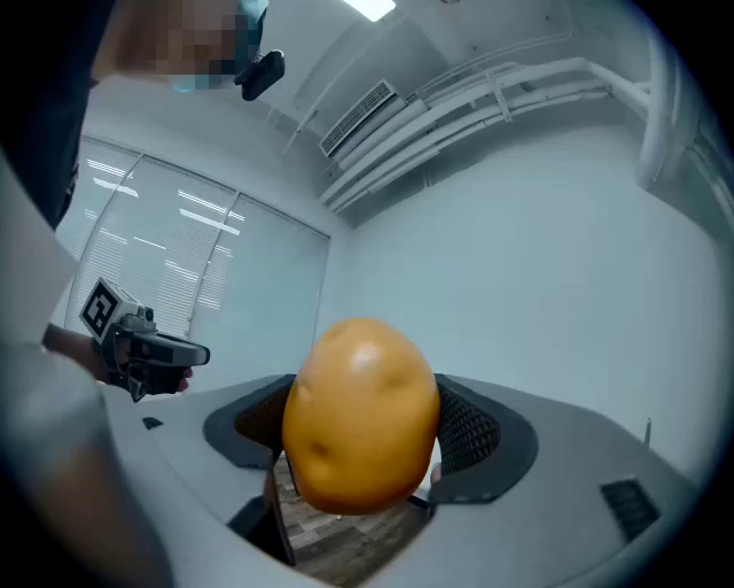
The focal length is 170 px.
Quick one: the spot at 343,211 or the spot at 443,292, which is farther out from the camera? the spot at 343,211
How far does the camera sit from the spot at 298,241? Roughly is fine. 1.8 m
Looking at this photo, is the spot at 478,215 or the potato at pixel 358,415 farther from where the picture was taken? the spot at 478,215
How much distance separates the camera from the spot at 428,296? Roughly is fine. 1.3 m
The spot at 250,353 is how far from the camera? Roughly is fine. 1.3 m
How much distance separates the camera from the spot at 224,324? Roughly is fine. 1.2 m
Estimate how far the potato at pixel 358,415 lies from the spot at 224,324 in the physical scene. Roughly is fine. 1.6 m
